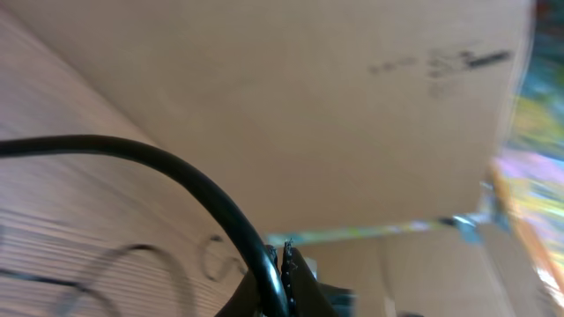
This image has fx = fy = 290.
[INFO] the spot at pixel 530,114 range from camera: 1084 mm
[INFO] straight-line distance the spot at pixel 530,114 to the spot at pixel 50,276: 1497 mm
[INFO] the spot at pixel 397,40 vs the spot at pixel 424,142 nearer: The spot at pixel 397,40
